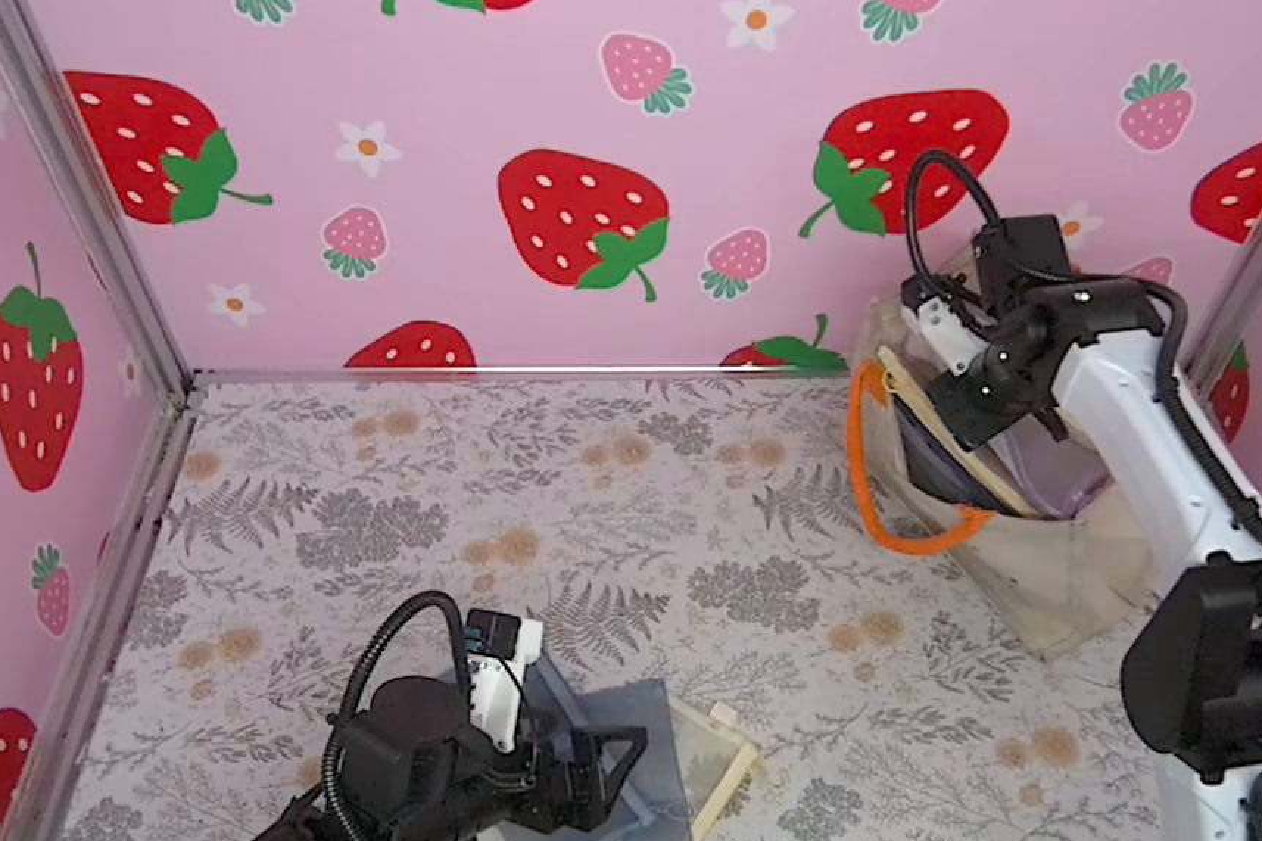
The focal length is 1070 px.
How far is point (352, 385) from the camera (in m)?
1.24
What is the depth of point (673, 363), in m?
1.28
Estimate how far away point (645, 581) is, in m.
1.07
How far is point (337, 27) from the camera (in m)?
0.96
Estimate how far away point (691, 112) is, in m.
1.02
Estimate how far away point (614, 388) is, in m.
1.24
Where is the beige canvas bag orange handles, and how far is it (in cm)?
(1088, 573), 91.3 cm
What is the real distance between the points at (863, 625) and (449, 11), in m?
0.68
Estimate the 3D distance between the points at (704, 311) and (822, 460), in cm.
21.3
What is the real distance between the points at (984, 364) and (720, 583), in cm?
34.9
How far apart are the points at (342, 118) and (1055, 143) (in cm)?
69.6
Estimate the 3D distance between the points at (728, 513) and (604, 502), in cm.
12.9
